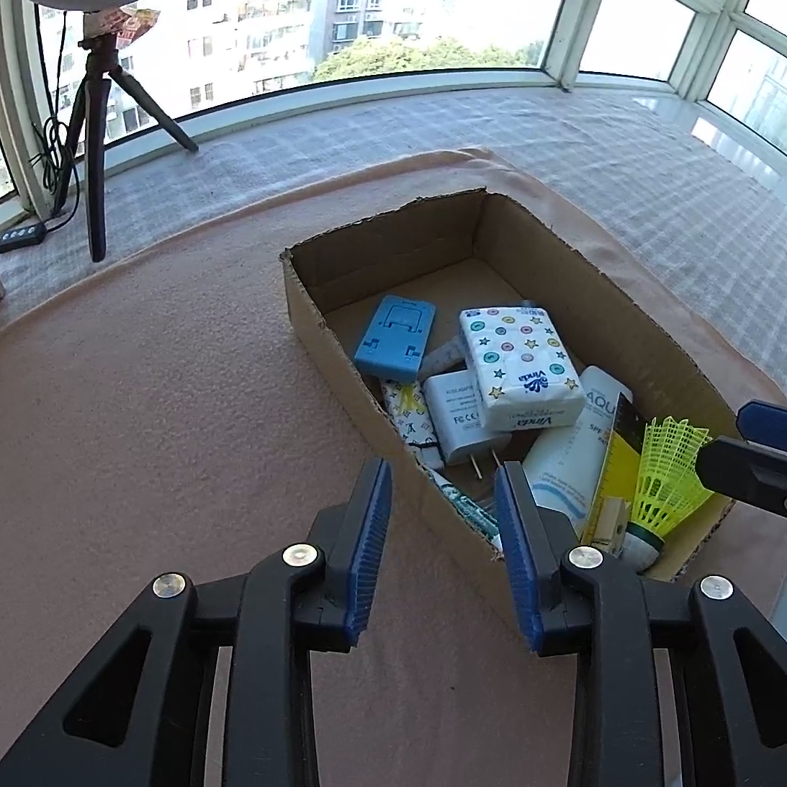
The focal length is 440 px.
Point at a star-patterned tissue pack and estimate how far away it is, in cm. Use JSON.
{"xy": [519, 368], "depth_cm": 22.3}
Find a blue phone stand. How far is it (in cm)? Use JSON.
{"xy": [395, 337], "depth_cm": 26.2}
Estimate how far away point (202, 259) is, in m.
0.308
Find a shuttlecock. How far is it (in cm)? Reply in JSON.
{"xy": [667, 475], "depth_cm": 20.1}
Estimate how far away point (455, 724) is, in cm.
15.8
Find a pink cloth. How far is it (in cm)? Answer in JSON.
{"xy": [116, 404], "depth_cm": 22.3}
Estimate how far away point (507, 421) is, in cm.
21.8
